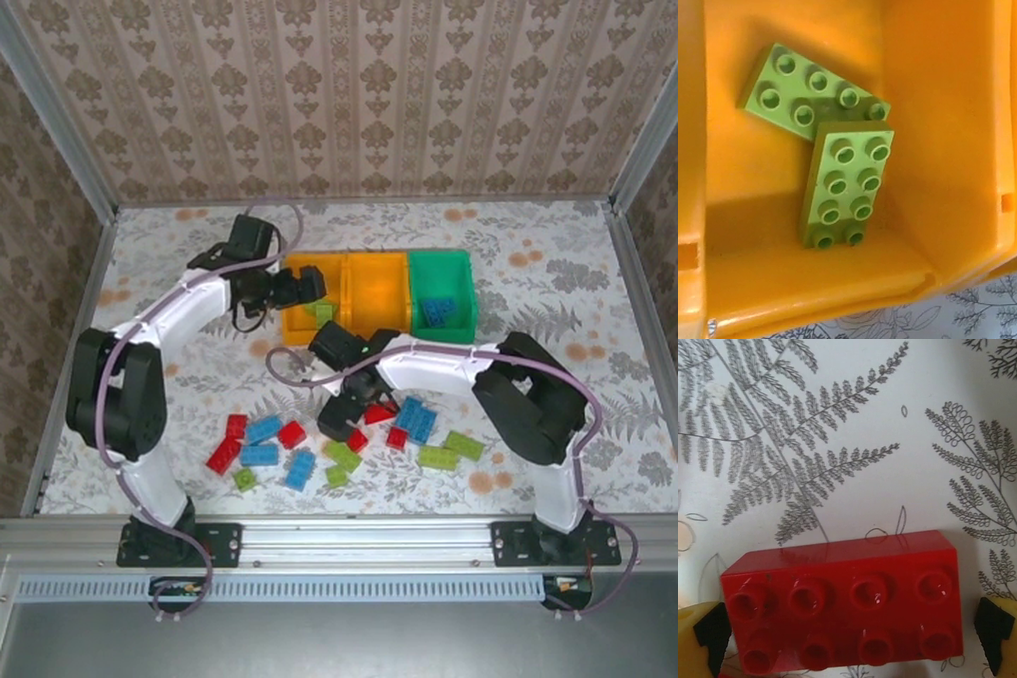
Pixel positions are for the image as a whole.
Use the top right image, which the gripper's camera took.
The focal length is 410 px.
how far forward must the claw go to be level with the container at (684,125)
25 mm.
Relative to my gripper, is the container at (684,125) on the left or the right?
Left.
